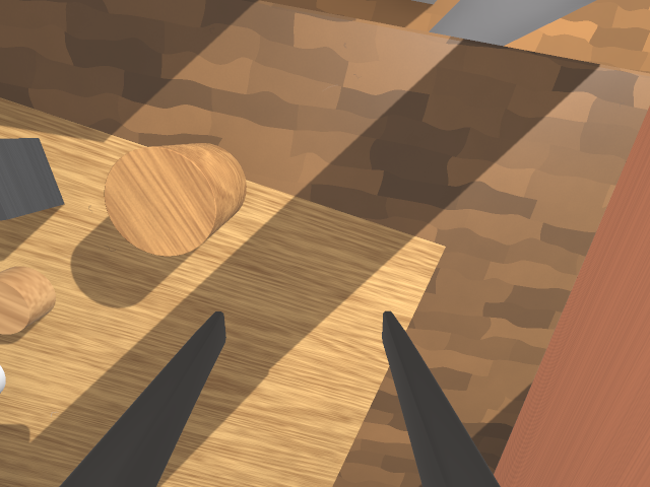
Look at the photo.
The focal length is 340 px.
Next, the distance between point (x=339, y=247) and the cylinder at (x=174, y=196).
Around 10.5cm, point to point.
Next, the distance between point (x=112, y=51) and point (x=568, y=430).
Around 48.5cm, point to point.
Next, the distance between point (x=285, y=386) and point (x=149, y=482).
Around 16.8cm, point to point.
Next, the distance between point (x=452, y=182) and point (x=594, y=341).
Around 25.2cm, point to point.
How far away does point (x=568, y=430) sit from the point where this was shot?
34.0cm, roughly.
